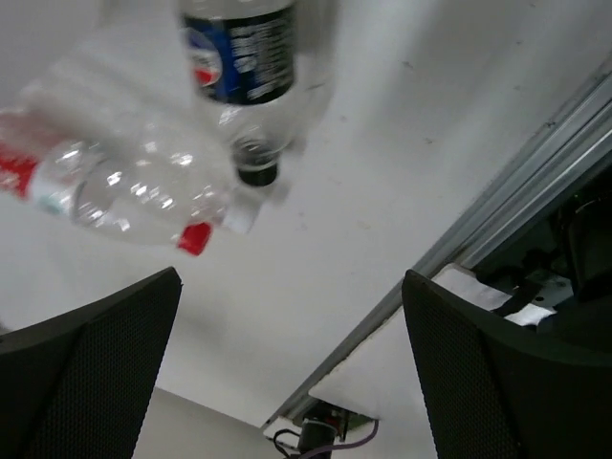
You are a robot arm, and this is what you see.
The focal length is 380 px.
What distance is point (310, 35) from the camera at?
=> 22 cm
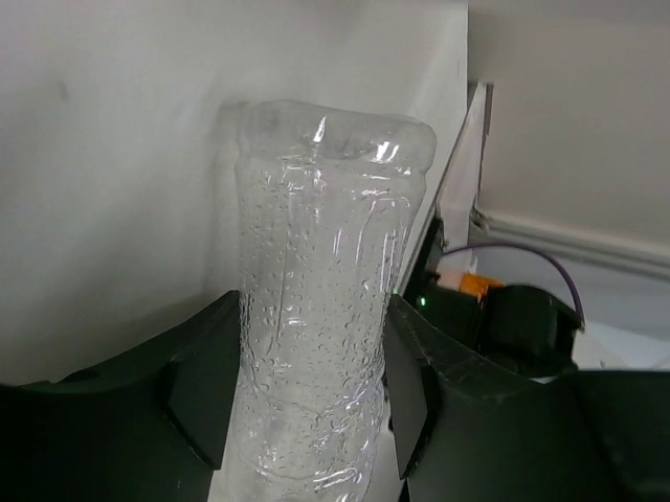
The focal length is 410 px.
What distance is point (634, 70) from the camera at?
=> 43 cm
